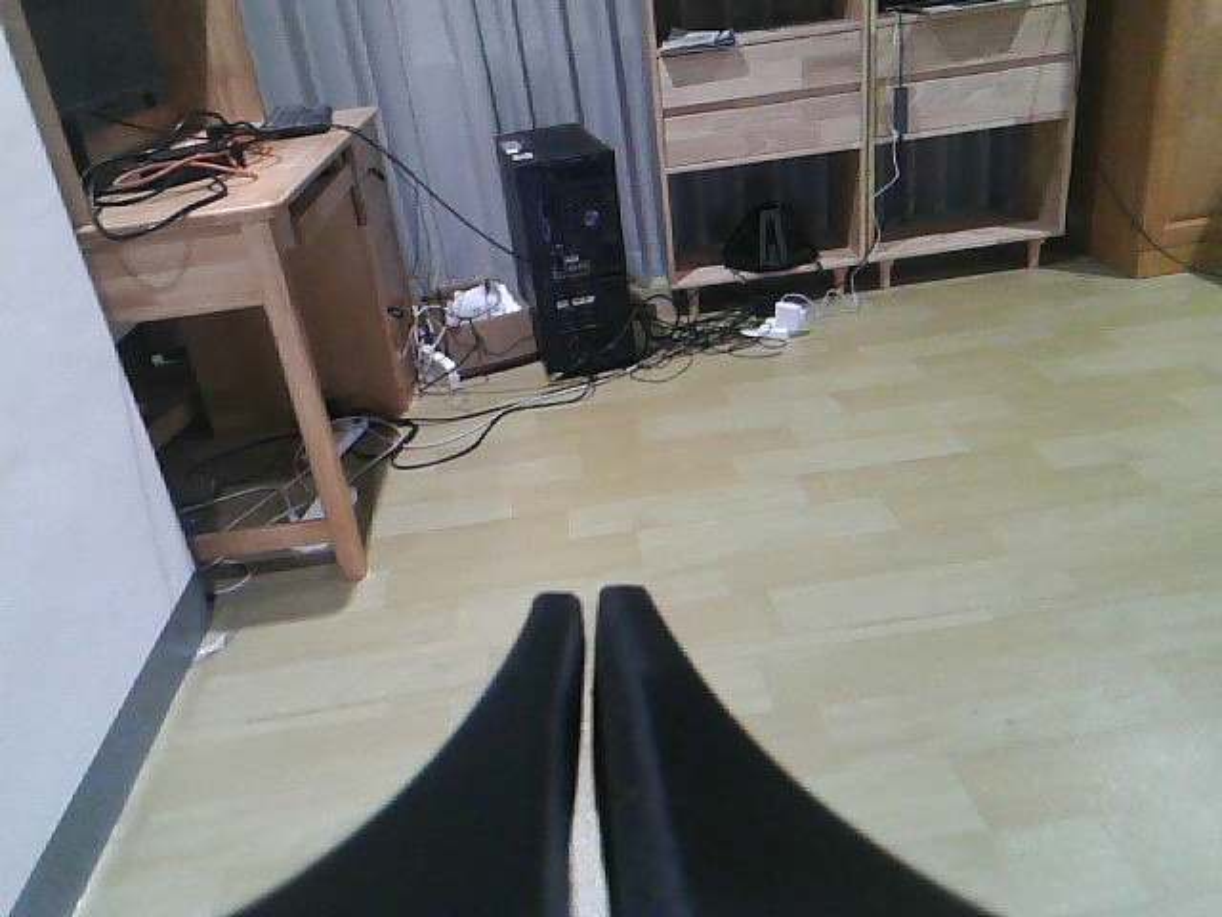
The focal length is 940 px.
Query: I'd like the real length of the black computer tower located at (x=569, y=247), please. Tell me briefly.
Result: 0.70 metres end to end.
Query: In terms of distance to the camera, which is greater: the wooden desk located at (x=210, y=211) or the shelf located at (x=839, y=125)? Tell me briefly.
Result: I think the shelf.
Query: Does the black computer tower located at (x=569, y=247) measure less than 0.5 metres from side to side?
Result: Yep.
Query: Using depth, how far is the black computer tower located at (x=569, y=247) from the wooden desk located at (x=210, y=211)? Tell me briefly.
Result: Best guess: 1.06 metres.
